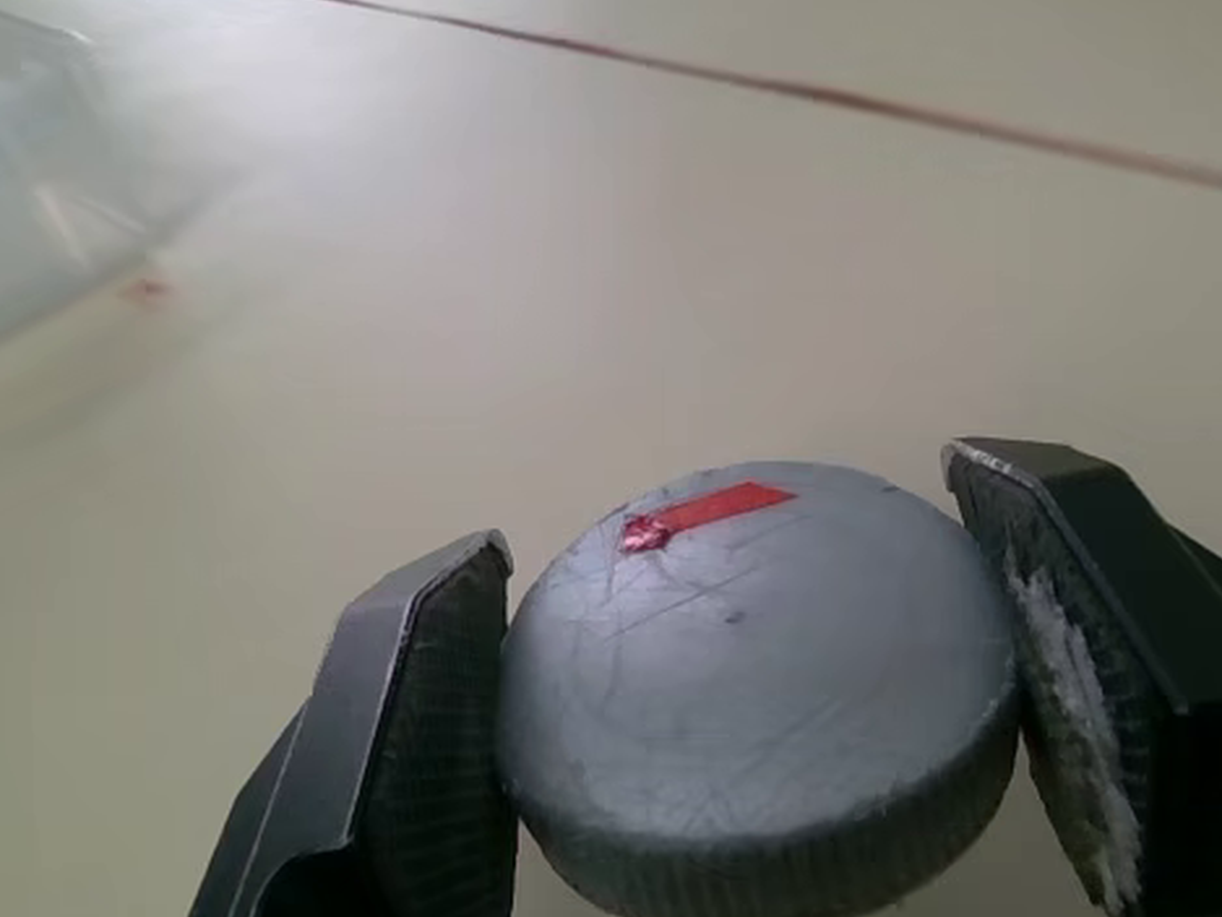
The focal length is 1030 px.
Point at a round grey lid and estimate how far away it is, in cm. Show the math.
Pixel: (756, 696)
Opposite edges: (501, 700), (1017, 700)
Apparent size = 1017 - 501 = 516 px
True size ≈ 4.0 cm
Depth = focal length * true size / apparent size = 1030 * 4.0 / 516 = 8.0 cm
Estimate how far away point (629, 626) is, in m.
0.085
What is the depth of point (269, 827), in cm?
6.6
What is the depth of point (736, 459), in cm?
12.9
